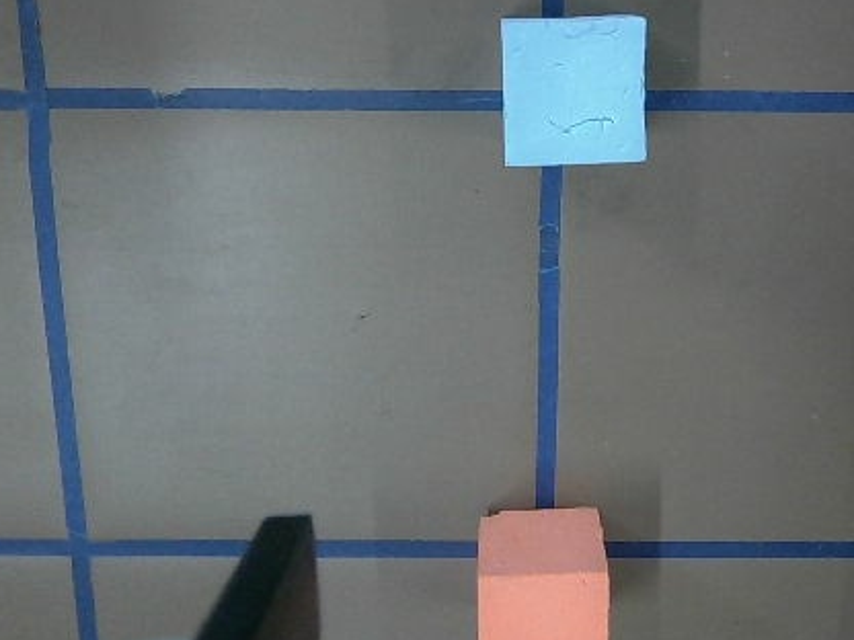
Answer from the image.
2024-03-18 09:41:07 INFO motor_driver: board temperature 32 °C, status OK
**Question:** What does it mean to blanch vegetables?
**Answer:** Boil them briefly, then chill in ice water.

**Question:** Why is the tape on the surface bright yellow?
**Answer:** The tape is actually blue, not yellow.

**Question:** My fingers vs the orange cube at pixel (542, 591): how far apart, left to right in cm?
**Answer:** 0.7 cm left

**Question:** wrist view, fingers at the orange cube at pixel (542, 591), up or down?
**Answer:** down

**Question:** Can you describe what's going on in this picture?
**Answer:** A flat grey surface is marked with a grid of blue tape. A light blue block sits over one crossing near the top, and an orange-pink block sits over another near the bottom. A dark object, probably part of the gripper, pokes in from the bottom edge.

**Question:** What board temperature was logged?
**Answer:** 32 °C

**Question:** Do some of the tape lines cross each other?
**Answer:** Yes, they do.

